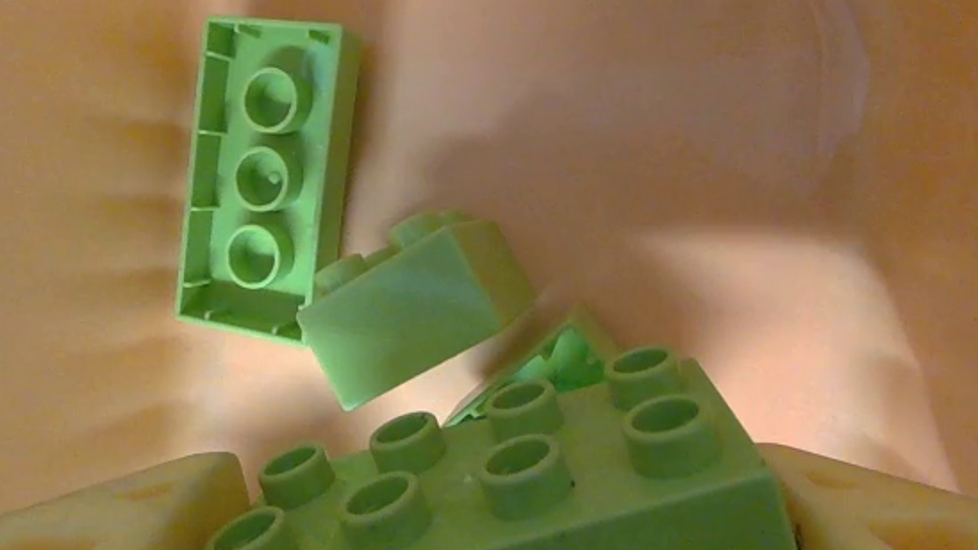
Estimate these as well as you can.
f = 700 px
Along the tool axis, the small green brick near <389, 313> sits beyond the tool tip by 0.029m.
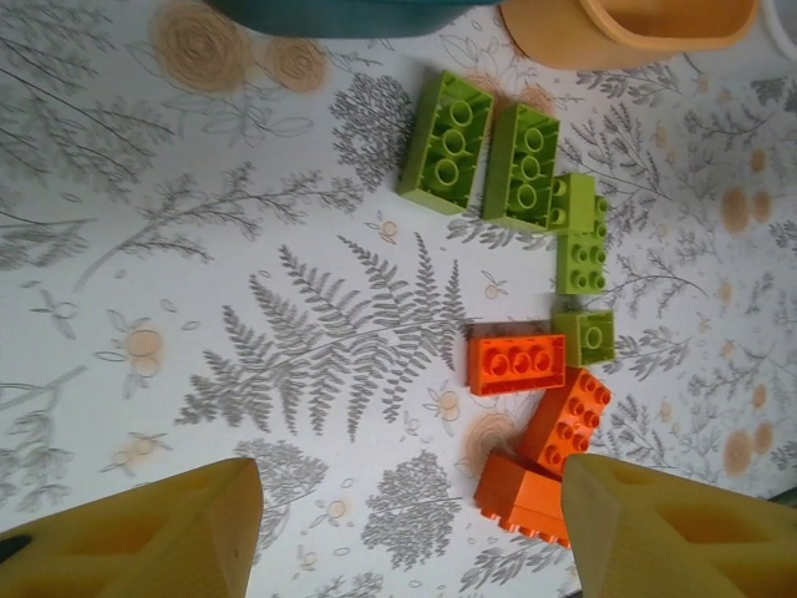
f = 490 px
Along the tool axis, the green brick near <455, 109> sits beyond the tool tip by 0.197m.
